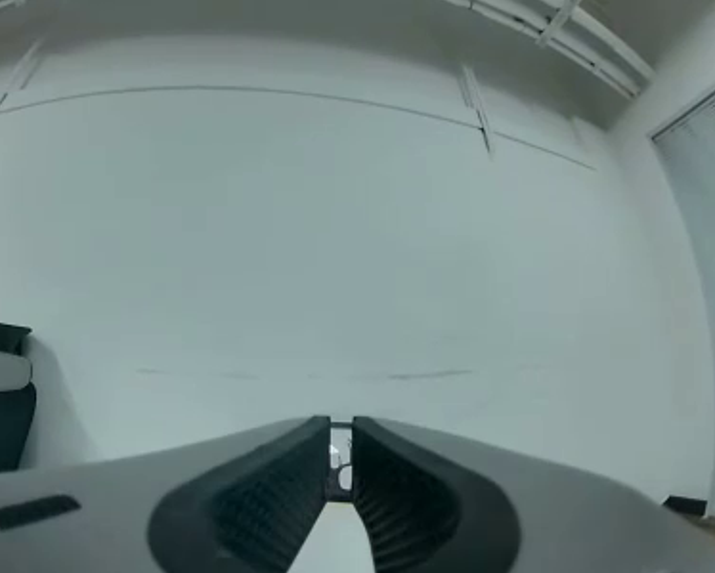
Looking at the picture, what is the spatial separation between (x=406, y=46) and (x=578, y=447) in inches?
86.09

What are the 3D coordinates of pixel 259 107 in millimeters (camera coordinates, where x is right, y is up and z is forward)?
(-387, 715, 993)

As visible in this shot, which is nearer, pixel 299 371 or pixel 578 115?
pixel 299 371

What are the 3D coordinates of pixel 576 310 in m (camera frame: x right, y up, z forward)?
(0.963, -0.112, 1.113)

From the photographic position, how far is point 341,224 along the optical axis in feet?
3.090

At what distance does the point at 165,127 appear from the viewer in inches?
34.54

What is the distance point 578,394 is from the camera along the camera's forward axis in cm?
100.8

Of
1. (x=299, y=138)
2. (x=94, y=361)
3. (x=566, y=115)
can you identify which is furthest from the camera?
(x=566, y=115)

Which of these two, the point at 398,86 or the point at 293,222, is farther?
the point at 398,86

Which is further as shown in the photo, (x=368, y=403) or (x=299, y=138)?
(x=299, y=138)

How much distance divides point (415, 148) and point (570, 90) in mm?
1971

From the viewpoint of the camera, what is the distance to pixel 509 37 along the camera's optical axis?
1.732m

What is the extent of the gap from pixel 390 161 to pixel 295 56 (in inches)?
29.99

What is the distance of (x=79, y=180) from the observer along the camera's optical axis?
744mm

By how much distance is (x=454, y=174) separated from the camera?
3.700ft

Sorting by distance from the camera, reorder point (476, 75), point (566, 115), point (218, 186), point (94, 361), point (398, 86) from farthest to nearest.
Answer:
point (566, 115), point (476, 75), point (398, 86), point (218, 186), point (94, 361)

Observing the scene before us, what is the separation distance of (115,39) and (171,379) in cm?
178.9

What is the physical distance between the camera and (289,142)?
38.65 inches

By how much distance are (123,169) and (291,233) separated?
0.678 metres

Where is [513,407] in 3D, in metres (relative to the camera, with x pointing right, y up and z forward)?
(0.550, -0.428, 0.921)

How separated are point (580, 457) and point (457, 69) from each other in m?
2.070

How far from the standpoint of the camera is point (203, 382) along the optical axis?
2.357 feet

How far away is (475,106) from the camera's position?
51.85 inches
